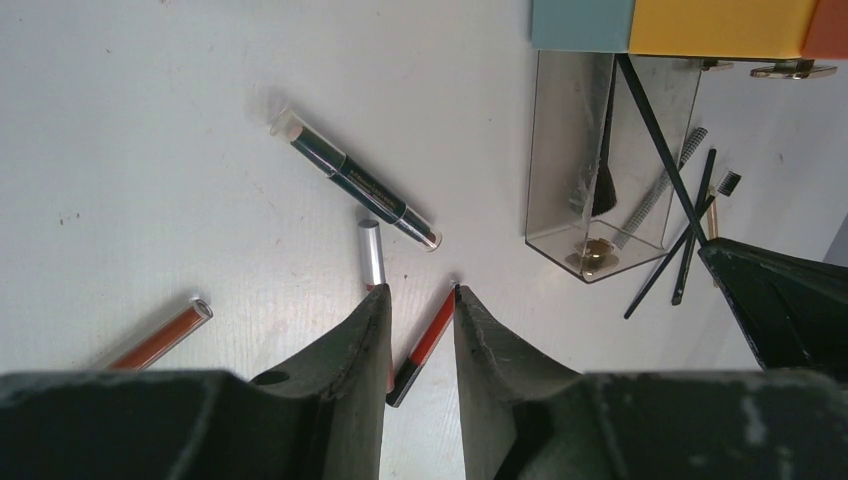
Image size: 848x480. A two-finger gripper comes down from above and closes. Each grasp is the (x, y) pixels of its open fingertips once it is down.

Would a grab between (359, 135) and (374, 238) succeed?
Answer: No

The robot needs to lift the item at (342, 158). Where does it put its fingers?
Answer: [[315, 208], [415, 172]]

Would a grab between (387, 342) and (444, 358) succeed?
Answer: Yes

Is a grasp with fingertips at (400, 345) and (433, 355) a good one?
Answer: Yes

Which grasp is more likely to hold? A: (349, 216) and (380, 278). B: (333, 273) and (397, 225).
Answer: A

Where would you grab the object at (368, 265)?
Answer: [[349, 253], [389, 245]]

